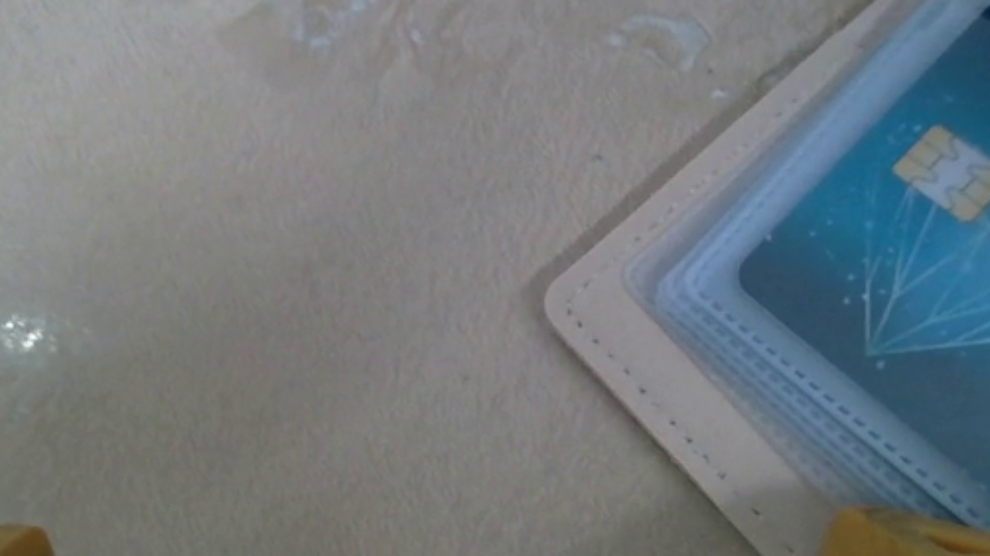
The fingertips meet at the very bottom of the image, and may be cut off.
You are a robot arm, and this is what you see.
Question: How far left or right should I steer the arm to line up with the blue credit card near (x=916, y=265)? Use cm.
Answer: right: 6.2 cm

Question: Tool tip moves 3.7 cm along its heading. Still short of the blue credit card near (x=916, y=265) afterwards?
Answer: no

